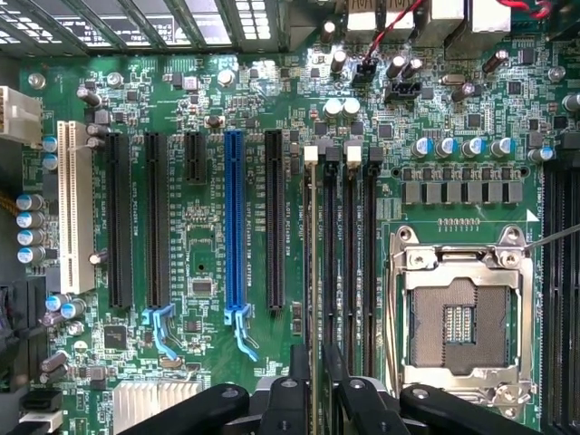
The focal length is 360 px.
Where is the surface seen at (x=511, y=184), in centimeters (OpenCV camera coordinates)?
(11.3, -1.9, 17.9)

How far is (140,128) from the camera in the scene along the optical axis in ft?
0.62

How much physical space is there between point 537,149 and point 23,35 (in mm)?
259

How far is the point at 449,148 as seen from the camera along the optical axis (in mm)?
178

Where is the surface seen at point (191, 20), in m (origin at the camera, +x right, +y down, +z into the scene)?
(-0.044, -0.090, 0.158)

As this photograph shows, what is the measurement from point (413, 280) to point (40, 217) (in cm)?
19.9

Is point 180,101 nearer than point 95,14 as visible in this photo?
No

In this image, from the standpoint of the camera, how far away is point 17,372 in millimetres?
172

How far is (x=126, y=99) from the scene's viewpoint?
0.19m

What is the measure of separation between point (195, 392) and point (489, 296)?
0.16m

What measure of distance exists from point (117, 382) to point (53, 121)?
0.14m

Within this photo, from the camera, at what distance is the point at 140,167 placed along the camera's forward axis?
18.9cm

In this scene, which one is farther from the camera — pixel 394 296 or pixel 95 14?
pixel 394 296

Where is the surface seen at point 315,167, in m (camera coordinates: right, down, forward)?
(0.014, -0.028, 0.183)

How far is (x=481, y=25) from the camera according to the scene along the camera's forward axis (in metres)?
0.15

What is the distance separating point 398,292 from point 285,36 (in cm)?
14.1

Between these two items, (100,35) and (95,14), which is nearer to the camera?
(95,14)

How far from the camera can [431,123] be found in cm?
18.5

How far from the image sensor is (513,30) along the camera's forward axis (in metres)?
0.18

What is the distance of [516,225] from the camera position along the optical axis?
0.608ft

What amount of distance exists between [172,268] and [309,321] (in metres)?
0.08
